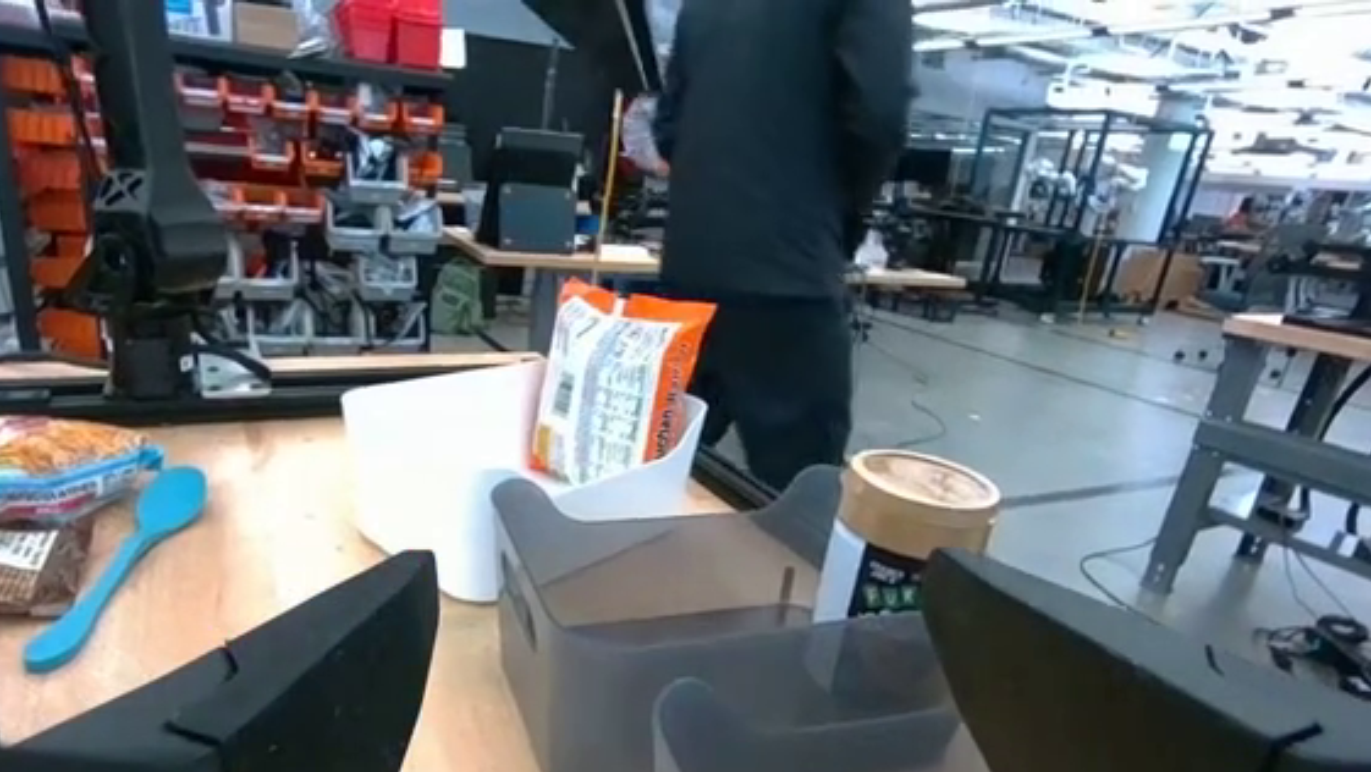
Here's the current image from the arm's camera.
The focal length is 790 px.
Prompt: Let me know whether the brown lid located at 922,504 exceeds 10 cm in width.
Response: Nope.

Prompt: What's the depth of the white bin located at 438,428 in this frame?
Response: 50.6 cm.

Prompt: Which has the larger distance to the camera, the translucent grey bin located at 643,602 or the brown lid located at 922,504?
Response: The translucent grey bin.

